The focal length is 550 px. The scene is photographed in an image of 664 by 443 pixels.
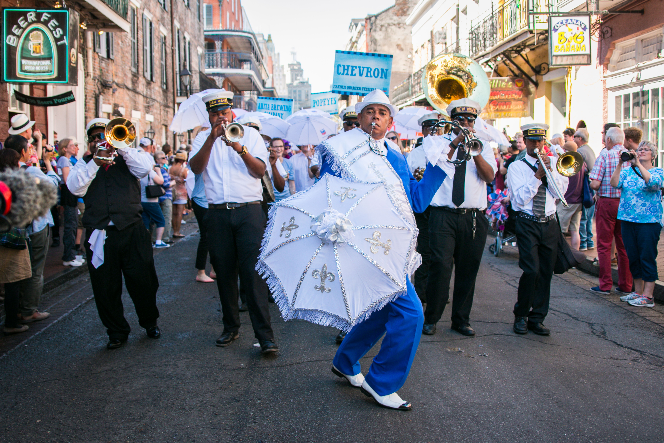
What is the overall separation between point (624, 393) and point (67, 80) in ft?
34.8

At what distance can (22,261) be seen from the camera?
16.9ft

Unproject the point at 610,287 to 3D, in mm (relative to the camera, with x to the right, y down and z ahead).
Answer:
(3492, 829, 6941)

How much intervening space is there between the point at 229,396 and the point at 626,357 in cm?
320

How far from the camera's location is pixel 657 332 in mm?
5242

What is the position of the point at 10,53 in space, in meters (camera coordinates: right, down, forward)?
(-5.99, -3.13, 10.31)

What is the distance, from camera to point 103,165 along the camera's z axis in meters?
4.68

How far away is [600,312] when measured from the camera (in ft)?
19.7

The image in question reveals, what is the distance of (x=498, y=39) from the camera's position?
1752 centimetres

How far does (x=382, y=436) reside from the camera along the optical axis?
3121 millimetres

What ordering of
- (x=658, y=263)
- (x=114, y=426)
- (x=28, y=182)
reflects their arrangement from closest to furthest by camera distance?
1. (x=28, y=182)
2. (x=114, y=426)
3. (x=658, y=263)

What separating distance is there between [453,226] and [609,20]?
11.1 meters

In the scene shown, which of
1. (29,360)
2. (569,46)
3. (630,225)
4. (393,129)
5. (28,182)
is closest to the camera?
(28,182)

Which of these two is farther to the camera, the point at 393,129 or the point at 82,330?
the point at 393,129

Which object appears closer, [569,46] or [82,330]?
[82,330]

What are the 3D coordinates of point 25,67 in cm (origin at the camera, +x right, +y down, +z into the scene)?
(-581, -291, 1049)

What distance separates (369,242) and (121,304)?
2795 mm

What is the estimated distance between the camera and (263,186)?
5.16m

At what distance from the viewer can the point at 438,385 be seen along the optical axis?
386 centimetres

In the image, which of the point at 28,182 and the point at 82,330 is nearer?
the point at 28,182

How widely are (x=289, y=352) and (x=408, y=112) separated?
7.97 metres

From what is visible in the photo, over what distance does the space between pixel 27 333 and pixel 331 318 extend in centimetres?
358

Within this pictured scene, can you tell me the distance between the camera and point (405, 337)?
3357mm
